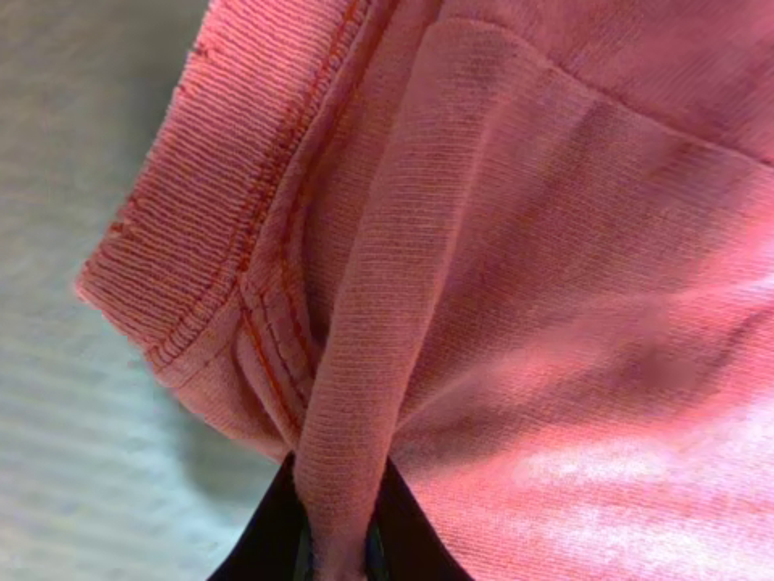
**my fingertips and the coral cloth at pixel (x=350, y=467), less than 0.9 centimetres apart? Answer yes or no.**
no

